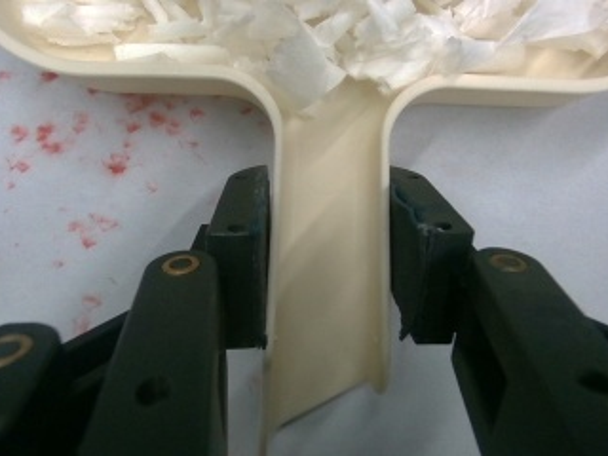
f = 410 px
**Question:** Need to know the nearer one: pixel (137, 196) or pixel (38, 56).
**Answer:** Pixel (38, 56).

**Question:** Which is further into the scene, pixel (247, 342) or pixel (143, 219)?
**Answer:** Pixel (143, 219).

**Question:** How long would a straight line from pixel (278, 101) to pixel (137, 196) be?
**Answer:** 5 centimetres.

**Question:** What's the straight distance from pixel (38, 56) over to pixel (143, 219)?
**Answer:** 4 centimetres.

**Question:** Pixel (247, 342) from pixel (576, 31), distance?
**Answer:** 10 centimetres.

